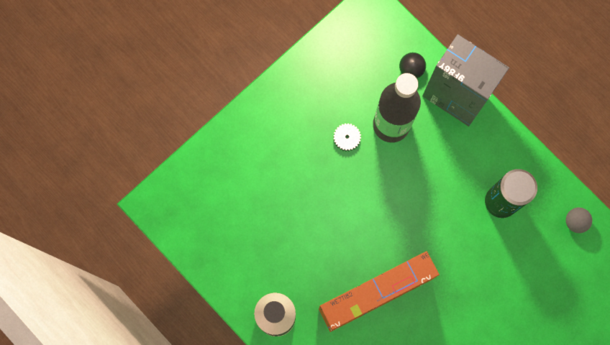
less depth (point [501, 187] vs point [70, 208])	point [501, 187]
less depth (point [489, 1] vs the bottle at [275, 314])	the bottle at [275, 314]
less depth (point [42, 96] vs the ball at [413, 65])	the ball at [413, 65]
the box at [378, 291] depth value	5 feet
